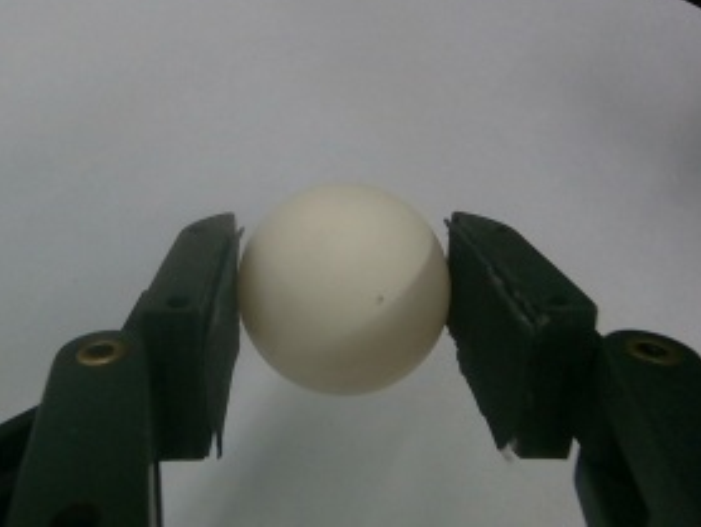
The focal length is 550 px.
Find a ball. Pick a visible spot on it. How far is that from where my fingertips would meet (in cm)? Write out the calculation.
Where the fingertips would meet: at (339, 255), depth ≈ 11.2 cm
Ball: at (344, 291), depth ≈ 7.9 cm
Ahead = object depth - fingertip depth = 7.9 - 11.2 = -3.3 cm
Right of the fingertips ≈ -0.3 cm
Down from the fingertips ≈ 0.3 cm
Total distance = √(ahead² + right² + down²) = √((-3.3)² + (-0.3)² + 0.3²) = 3.3 cm
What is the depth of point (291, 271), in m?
0.084
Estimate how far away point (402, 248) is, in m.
0.086
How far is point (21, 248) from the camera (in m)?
0.177
